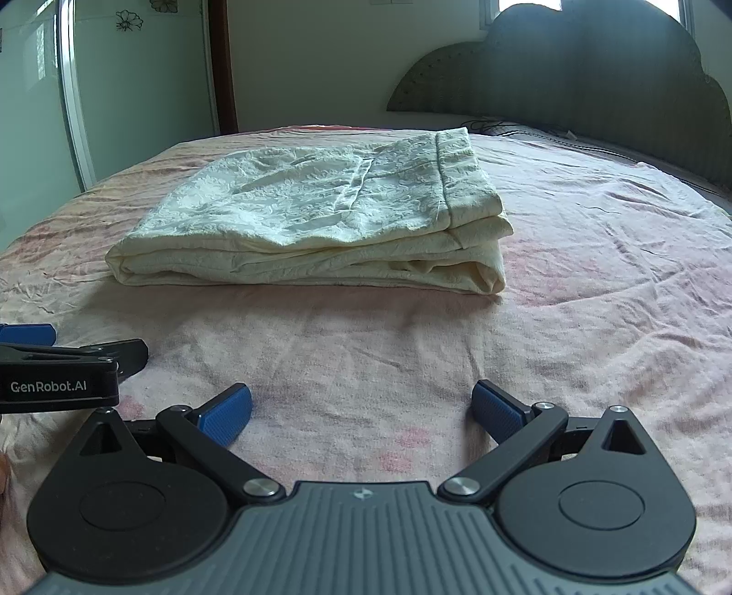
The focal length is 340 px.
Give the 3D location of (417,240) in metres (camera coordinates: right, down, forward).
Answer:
(0.033, -0.043, 0.203)

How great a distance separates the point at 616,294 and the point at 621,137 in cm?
142.8

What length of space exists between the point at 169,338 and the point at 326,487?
16.5 centimetres

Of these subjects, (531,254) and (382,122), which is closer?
(531,254)

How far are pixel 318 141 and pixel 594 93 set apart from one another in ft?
4.080

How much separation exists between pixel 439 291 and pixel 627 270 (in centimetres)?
18.5

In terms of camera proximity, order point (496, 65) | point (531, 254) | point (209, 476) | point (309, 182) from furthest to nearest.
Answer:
point (496, 65)
point (309, 182)
point (531, 254)
point (209, 476)

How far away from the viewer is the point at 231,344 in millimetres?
177

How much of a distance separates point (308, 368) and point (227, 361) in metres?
0.044

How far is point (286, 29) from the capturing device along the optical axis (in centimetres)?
103.6

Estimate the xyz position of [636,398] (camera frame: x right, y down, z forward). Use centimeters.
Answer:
(14.6, 4.6, 13.5)

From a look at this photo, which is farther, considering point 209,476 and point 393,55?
point 393,55

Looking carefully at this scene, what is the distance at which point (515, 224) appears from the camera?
0.951 feet

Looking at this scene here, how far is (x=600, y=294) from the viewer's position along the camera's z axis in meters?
0.207

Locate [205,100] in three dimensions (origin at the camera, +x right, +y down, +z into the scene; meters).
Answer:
(-0.683, -0.910, 1.138)

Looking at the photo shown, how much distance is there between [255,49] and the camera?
109.8 centimetres

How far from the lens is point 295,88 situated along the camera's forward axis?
1.216 m

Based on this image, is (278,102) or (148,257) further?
(278,102)

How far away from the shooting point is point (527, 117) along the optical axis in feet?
3.602

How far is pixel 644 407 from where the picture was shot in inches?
5.13

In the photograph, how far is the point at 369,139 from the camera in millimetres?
554

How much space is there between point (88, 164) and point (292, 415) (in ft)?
3.370

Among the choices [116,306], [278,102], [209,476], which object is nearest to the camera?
[209,476]
